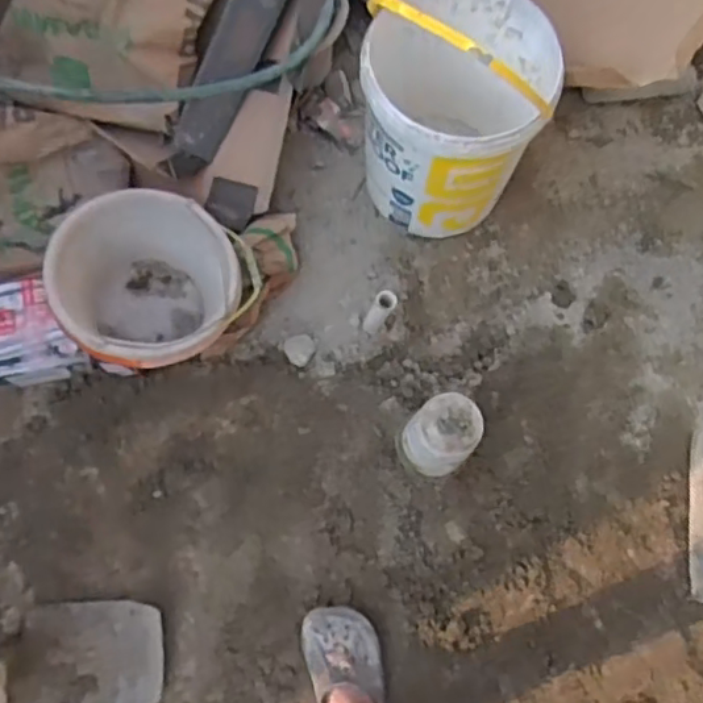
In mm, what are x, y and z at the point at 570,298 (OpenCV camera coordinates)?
(403, -98, 1390)

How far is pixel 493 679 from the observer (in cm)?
119.1

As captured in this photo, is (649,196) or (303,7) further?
(649,196)

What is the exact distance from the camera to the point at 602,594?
4.081 feet

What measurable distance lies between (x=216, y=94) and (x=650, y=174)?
83.7 centimetres

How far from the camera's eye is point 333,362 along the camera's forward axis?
52.17 inches

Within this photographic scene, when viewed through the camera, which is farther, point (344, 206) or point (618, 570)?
point (344, 206)

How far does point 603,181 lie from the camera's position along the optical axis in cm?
145.1

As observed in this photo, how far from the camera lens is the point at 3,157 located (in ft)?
4.090

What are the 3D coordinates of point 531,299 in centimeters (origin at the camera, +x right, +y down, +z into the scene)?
(33.0, -9.5, 138.9)

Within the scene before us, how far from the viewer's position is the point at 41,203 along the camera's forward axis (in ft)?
4.373

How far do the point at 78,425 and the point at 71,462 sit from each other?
0.204 feet

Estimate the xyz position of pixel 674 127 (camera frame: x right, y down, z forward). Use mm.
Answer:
(639, -444, 1489)

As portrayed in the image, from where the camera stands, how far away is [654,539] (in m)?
1.270

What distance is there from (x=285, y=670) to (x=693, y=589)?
676 mm

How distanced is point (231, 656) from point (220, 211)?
2.381ft

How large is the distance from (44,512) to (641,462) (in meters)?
1.012

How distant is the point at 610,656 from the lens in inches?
48.03

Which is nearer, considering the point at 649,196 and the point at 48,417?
the point at 48,417

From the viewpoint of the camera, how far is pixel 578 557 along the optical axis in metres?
1.256

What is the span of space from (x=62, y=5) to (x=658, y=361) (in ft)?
3.791
